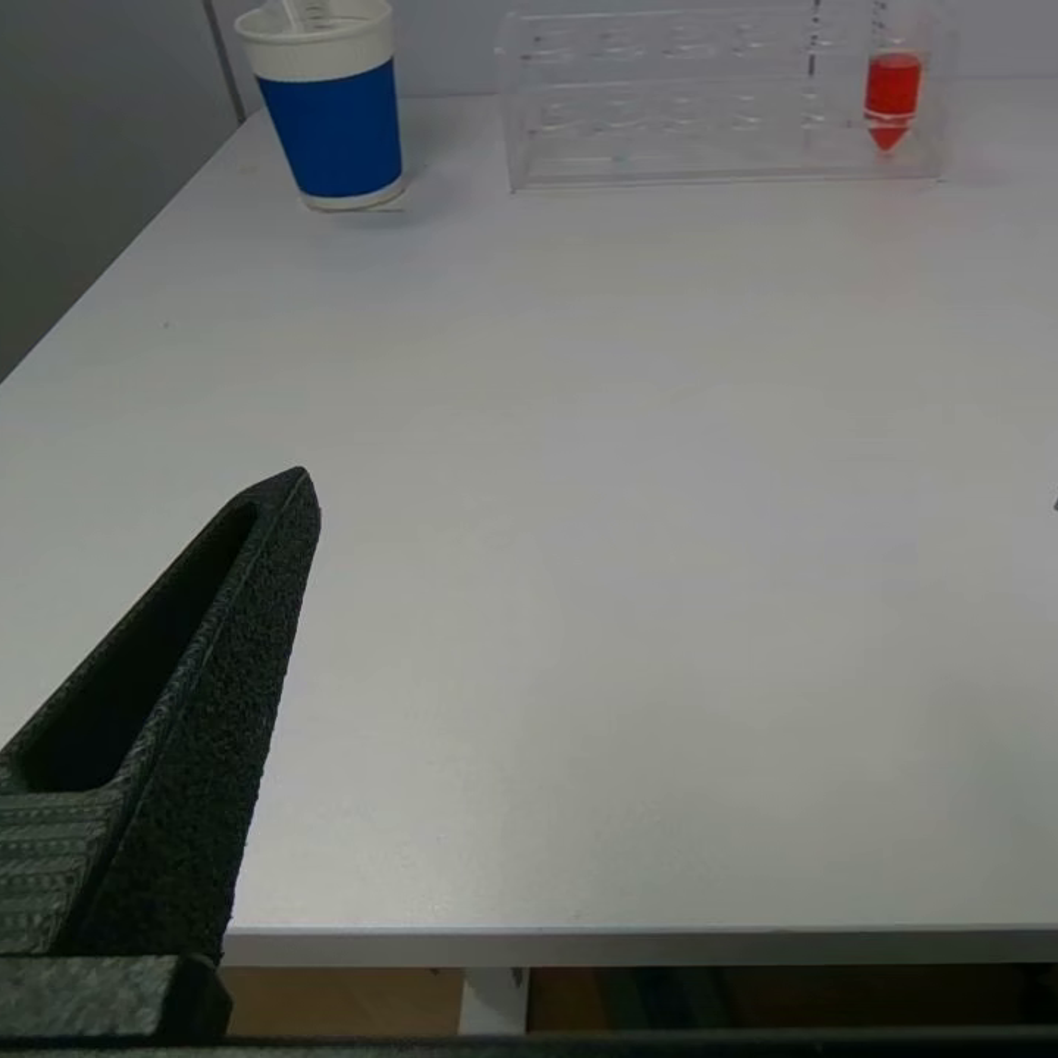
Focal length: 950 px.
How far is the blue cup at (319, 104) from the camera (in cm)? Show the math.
True size ~ 6.7 cm
Edges: (266, 108), (395, 99)
Apparent size = sqrt((395 - 266)**2 + (108 - 99)**2) = 129 px
Depth = focal length * true size / apparent size = 950 * 6.7 / 129 = 49.3 cm
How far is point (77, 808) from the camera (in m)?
0.073
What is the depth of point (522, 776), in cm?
24.6
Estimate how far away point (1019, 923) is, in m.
0.211
